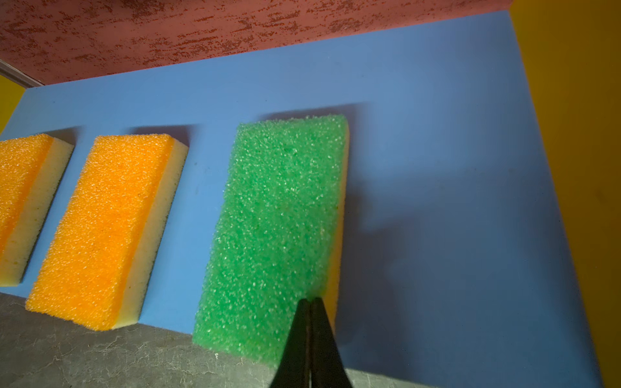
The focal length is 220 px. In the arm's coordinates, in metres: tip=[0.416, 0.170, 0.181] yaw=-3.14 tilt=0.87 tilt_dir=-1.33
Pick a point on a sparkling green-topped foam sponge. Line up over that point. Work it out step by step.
Sparkling green-topped foam sponge: pixel (275, 262)
Spot straight below the gripper: (315, 307)
Error right in the image ≈ -0.014 m
Error up in the image ≈ 0.020 m
Image right, in the arm's axes = (cos(yaw), sin(yaw)) = (cos(-3.14), sin(-3.14)) = (-1.000, -0.002)
Image up, in the arm's axes = (-sin(yaw), cos(yaw)) = (0.002, -1.000)
Move = error right × image right + error up × image up = -0.014 × (-1.000, -0.002) + 0.020 × (0.002, -1.000) = (0.014, -0.020) m
New position = tip + move = (0.416, 0.170) + (0.014, -0.020) = (0.430, 0.150) m
Distance to move = √(0.014² + (-0.020)²) = 0.024 m
Already lined up (within 0.02 m)? 0.024 ≥ 0.02, so no
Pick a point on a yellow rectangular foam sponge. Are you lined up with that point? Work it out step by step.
Yellow rectangular foam sponge: pixel (89, 288)
Spot straight below the gripper: (315, 307)
Error right in the image ≈ -0.132 m
Error up in the image ≈ 0.008 m
Image right, in the arm's axes = (cos(yaw), sin(yaw)) = (cos(-3.14), sin(-3.14)) = (-1.000, -0.002)
Image up, in the arm's axes = (-sin(yaw), cos(yaw)) = (0.002, -1.000)
Move = error right × image right + error up × image up = -0.132 × (-1.000, -0.002) + 0.008 × (0.002, -1.000) = (0.132, -0.008) m
New position = tip + move = (0.416, 0.170) + (0.132, -0.008) = (0.548, 0.162) m
Distance to move = √(0.132² + (-0.008)²) = 0.132 m
Lined up (within 0.02 m)? 0.132 ≥ 0.02, so no
